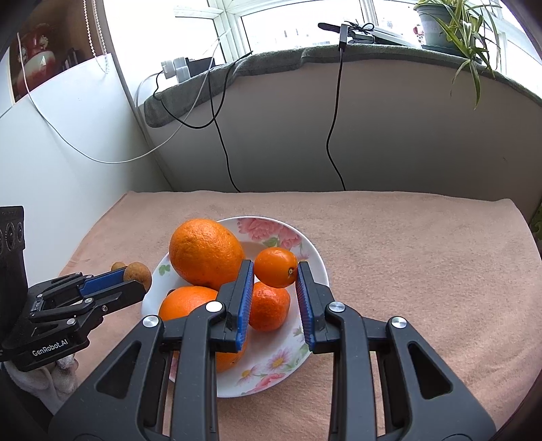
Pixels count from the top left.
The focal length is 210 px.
Question: In this picture, how far from the camera is the spot at pixel (117, 340)? I need it in mm.
Answer: approx. 162 mm

Question: Length of the straight line joining the spot at pixel (117, 340) and the spot at pixel (415, 187)? I need it in mm.
Answer: approx. 555 mm

Question: How much extra distance from the camera does the spot at pixel (189, 223) have compared with the spot at pixel (288, 265)? I need it in mm.
Answer: approx. 56 mm

Question: Say the depth of the spot at pixel (200, 256). I need it in mm.
Answer: approx. 148 mm

Question: Which one is closer to the lens, the spot at pixel (214, 318) or the spot at pixel (432, 146), in this image?
Answer: the spot at pixel (214, 318)

Question: How far is the spot at pixel (200, 256) from the spot at pixel (214, 318)? I need it in mm.
Answer: approx. 83 mm

Question: How far from the camera would you say the spot at pixel (415, 187) is? I need it in mm.
Answer: approx. 352 mm

